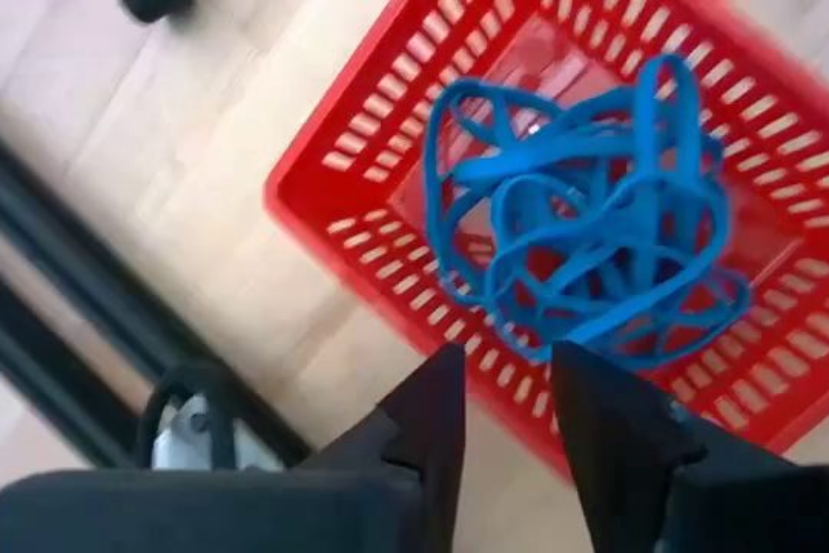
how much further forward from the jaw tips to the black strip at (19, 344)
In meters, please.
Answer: 0.102 meters
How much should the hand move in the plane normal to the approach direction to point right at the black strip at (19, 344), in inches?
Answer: 8.2 inches left, then 1.9 inches down
